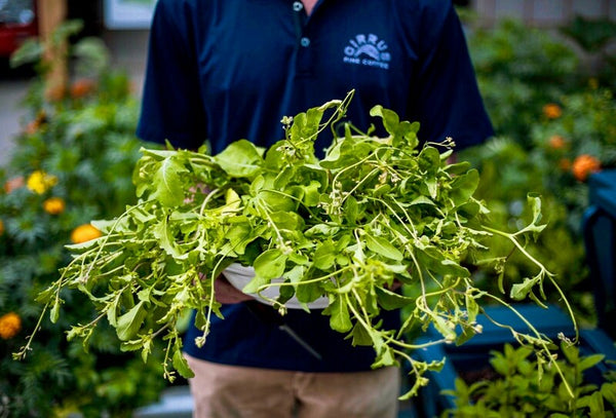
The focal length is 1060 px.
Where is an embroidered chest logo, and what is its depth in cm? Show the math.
Location: (368, 51)
Opposite edges: (345, 47), (390, 55)
Span in pixels = sqrt((390 - 345)^2 + (55 - 47)^2) = 46 px
Actual span: about 7.4 cm
Distance from the camera = focal length * actual span / span in pixels = 1060 * 7.4 / 46 = 170.5 cm
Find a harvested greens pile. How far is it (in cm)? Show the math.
Location: (299, 237)
Opposite edges: (73, 250), (541, 225)
Span in pixels = sqrt((541 - 73)^2 + (250 - 225)^2) = 469 px
Actual span: about 59.5 cm
Distance from the camera = focal length * actual span / span in pixels = 1060 * 59.5 / 469 = 134.5 cm
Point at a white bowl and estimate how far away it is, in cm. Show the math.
Location: (271, 292)
Opposite edges: (223, 271), (323, 308)
Span in pixels = sqrt((323 - 223)^2 + (308 - 271)^2) = 107 px
Actual span: about 14.1 cm
Distance from the camera = focal length * actual span / span in pixels = 1060 * 14.1 / 107 = 139.7 cm
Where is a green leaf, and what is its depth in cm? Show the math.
Location: (240, 158)
Opposite edges: (214, 159), (262, 157)
Span in pixels = sqrt((262 - 214)^2 + (159 - 157)^2) = 48 px
Actual span: about 6.7 cm
Distance from the camera = focal length * actual span / span in pixels = 1060 * 6.7 / 48 = 148.0 cm
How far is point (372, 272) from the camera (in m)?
1.199
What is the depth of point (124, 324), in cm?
130.3
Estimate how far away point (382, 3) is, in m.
1.731
